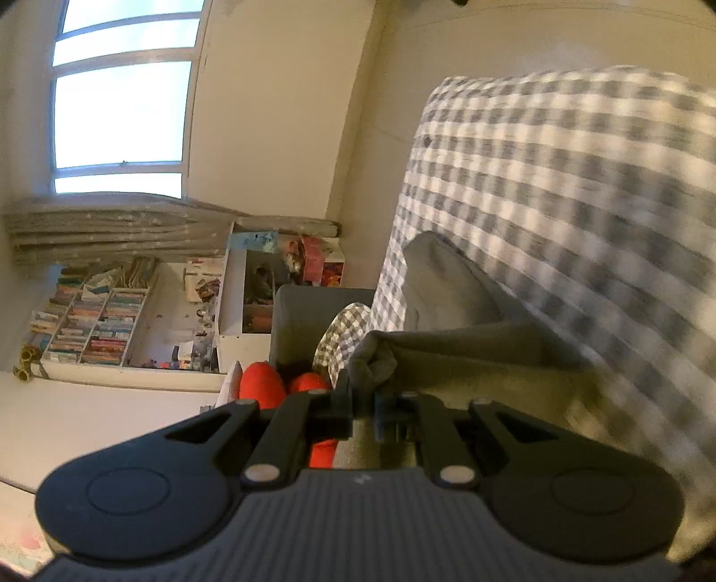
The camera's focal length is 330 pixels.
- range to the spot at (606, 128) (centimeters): 14
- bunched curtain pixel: (111, 223)
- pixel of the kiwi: not in the image
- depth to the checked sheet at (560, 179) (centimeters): 18
